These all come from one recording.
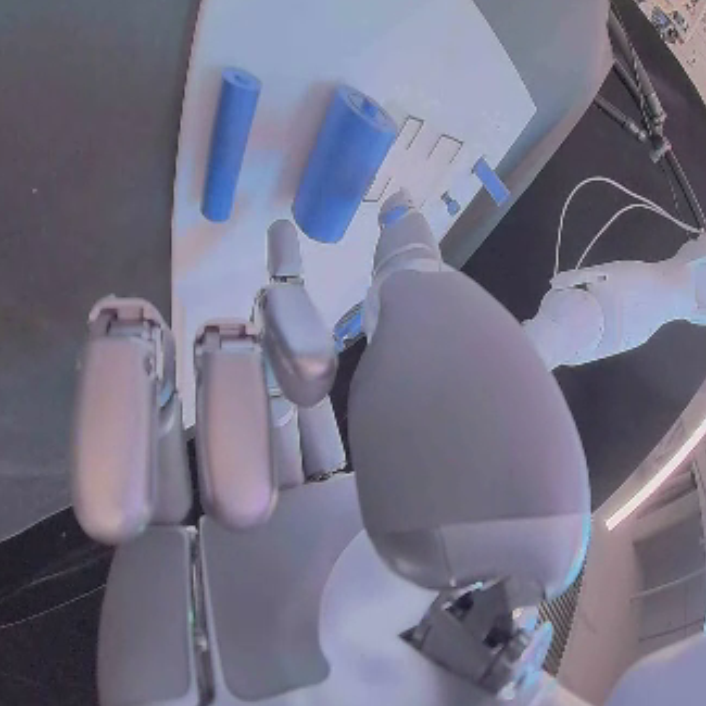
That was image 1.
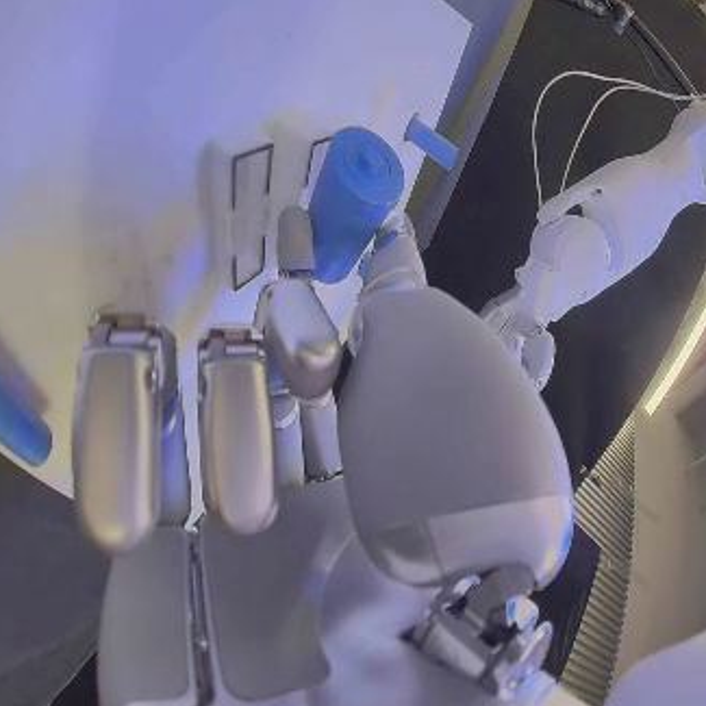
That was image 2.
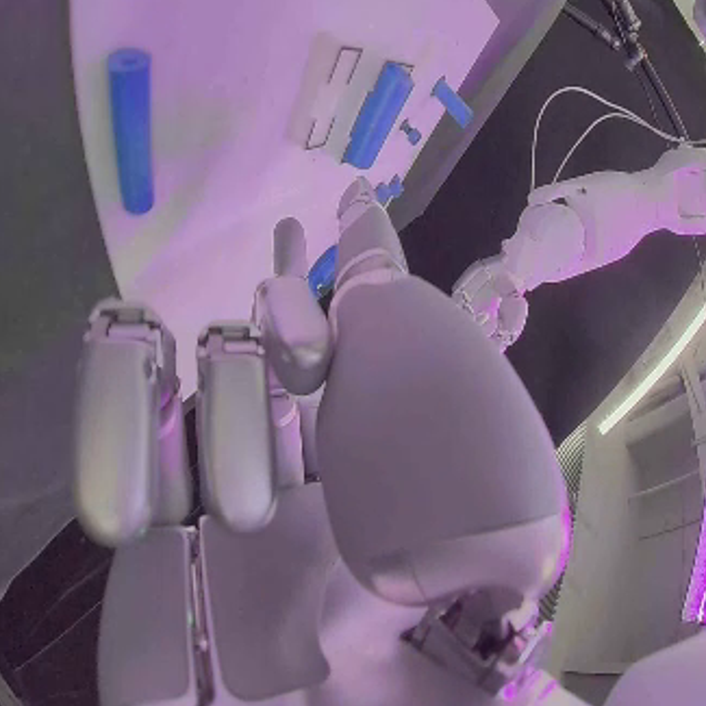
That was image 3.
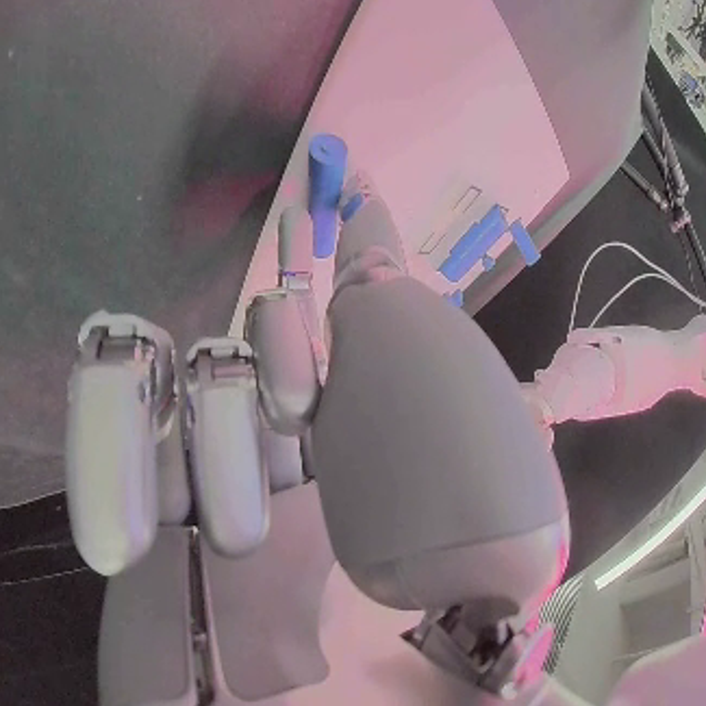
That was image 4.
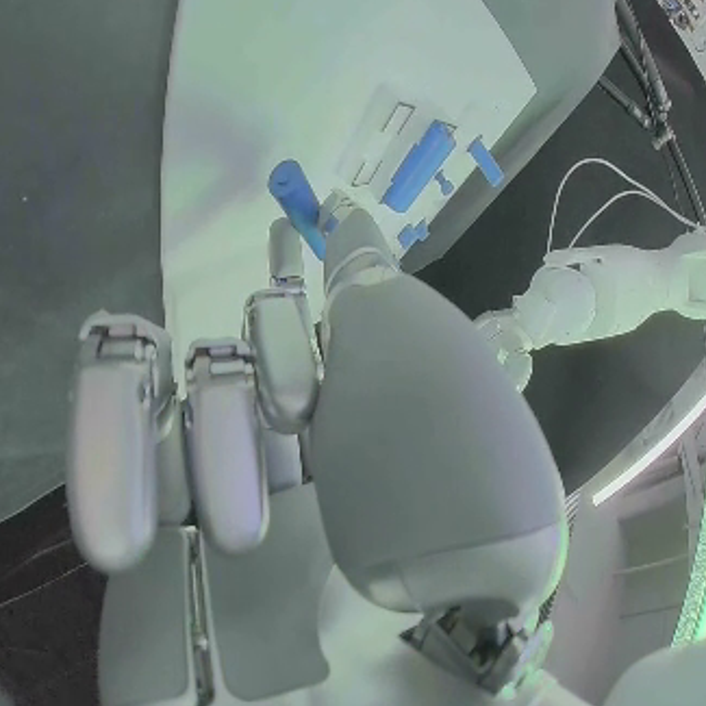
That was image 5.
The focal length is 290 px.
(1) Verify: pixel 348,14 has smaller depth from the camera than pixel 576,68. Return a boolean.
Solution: True
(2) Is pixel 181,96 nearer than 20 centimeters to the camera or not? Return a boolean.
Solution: True
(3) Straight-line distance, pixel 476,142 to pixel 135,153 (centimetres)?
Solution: Approx. 28.2 centimeters.
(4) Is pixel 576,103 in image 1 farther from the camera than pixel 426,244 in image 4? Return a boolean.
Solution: True
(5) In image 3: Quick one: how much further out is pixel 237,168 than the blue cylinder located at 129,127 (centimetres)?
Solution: Approx. 7.2 centimeters.
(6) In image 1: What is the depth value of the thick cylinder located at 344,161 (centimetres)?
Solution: Approx. 11.5 centimeters.
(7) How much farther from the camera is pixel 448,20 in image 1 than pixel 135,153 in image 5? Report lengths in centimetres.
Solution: 2.6 centimeters.
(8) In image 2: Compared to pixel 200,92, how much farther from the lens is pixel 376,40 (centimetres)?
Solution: Approx. 4.7 centimeters.
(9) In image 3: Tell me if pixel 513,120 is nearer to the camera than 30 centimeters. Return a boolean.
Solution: False
